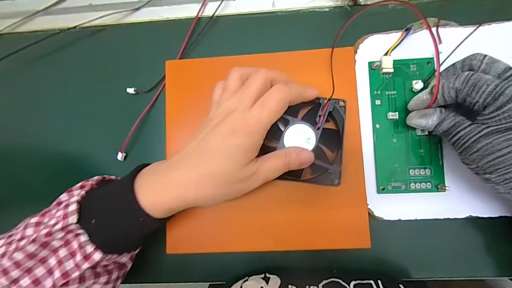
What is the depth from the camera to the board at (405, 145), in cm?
24.3
